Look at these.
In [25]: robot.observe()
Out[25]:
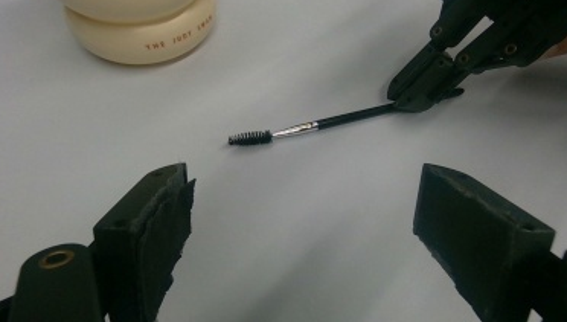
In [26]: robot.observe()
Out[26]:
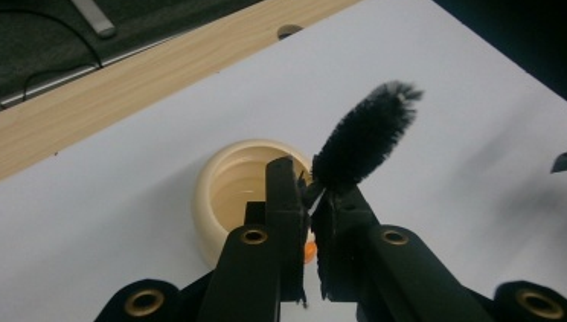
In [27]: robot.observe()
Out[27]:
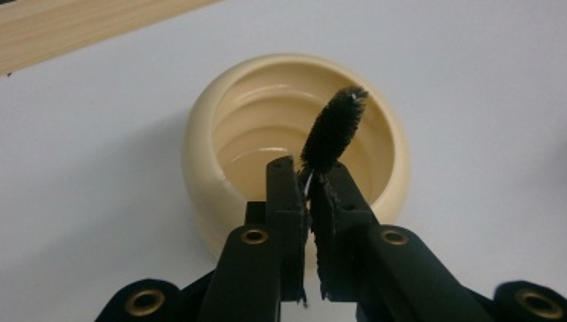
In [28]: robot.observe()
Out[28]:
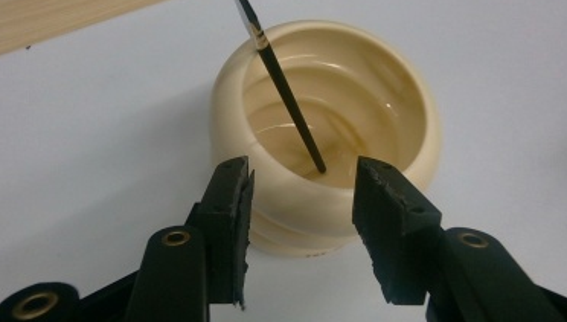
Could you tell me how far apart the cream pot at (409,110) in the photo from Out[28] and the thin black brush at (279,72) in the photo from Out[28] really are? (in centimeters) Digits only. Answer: 6.2
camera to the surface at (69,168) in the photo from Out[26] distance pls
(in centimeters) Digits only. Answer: 31.8
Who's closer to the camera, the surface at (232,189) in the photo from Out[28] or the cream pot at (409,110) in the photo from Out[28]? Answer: surface at (232,189) in the photo from Out[28]
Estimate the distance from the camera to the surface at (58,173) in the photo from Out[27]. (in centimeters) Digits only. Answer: 21.0
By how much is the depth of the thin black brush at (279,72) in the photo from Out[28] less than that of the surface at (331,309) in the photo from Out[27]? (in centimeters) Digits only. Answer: 5.3
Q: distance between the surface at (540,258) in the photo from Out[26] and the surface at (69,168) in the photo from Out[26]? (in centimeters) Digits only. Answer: 50.7
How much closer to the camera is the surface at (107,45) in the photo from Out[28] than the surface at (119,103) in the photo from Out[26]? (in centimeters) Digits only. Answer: 14.5
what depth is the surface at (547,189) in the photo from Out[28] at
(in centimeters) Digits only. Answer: 26.1
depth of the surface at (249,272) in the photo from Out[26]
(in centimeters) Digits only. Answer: 6.3
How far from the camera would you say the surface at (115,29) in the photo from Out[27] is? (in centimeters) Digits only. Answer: 29.1
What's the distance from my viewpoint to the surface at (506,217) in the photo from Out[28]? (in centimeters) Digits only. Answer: 24.5
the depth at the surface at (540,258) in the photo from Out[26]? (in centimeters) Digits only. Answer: 36.9
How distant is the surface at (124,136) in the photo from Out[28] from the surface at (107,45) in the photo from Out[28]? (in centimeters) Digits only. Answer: 7.8
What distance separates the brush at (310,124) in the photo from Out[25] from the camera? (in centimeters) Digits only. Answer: 21.4
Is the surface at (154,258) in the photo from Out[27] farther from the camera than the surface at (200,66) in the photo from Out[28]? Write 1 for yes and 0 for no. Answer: 0
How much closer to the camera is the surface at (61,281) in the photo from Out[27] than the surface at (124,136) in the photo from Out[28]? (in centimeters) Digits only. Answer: 3.2
